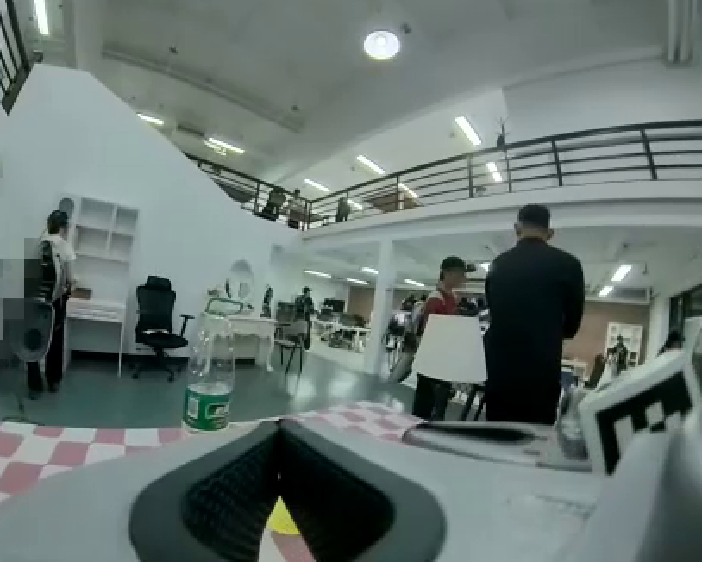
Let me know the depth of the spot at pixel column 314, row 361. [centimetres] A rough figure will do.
About 482 centimetres from the camera.
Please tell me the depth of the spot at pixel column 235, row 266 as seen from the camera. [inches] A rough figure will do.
Close to 136 inches.
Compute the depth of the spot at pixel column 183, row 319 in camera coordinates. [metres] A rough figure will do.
2.84 metres, roughly.
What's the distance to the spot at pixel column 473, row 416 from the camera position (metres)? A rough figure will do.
Around 3.21 metres.
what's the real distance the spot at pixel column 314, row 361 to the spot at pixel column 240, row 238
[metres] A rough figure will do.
approx 2.69 metres
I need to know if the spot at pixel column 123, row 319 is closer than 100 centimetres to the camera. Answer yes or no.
no
